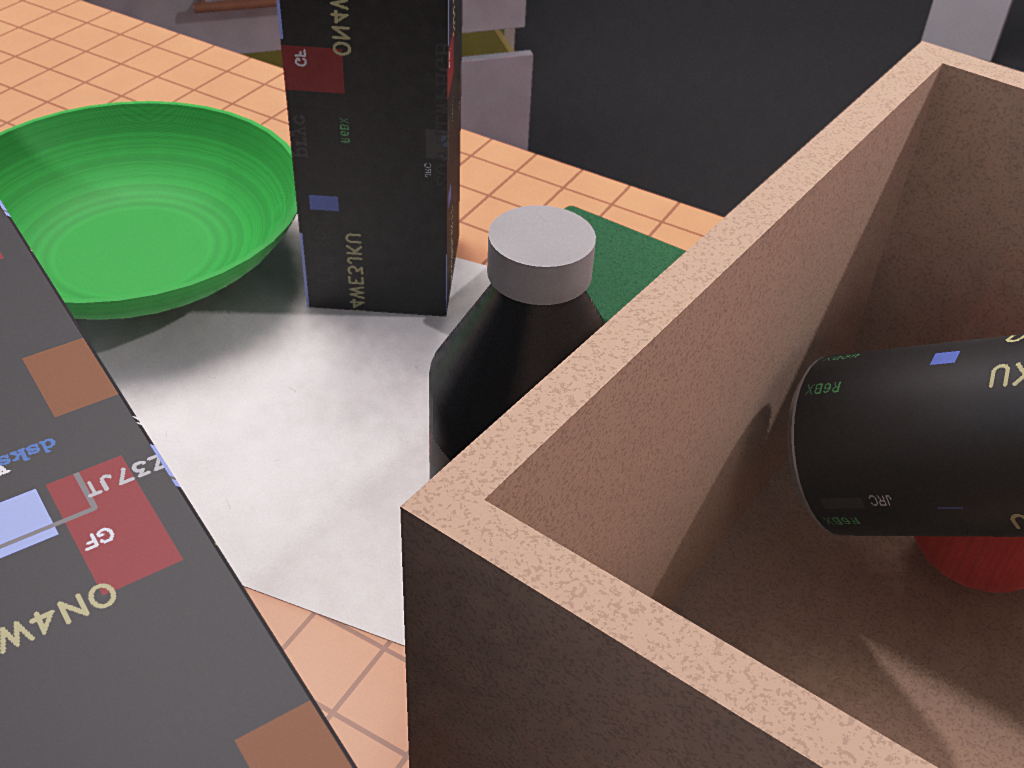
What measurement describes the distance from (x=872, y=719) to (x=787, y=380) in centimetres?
12.6

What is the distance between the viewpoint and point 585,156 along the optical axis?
6.101 feet

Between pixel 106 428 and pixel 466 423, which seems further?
pixel 466 423

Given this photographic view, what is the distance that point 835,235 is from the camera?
0.395m

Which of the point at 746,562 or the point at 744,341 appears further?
the point at 746,562

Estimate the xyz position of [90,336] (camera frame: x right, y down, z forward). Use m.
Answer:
(-0.201, -0.023, 0.540)

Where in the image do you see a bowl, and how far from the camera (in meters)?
(145, 201), 0.619 meters

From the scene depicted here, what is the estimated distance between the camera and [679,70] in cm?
210.3

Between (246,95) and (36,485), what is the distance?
57.4cm

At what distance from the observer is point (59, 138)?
61.6cm

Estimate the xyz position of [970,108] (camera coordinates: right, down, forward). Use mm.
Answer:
(169, -101, 416)

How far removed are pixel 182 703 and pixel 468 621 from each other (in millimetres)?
97

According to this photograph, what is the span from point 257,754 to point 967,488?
267mm

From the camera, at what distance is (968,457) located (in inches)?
13.83

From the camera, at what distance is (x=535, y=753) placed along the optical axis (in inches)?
10.44

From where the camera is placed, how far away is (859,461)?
1.233ft

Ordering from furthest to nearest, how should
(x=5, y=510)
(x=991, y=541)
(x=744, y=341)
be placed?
(x=991, y=541), (x=744, y=341), (x=5, y=510)

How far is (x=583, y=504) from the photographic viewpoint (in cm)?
30.0
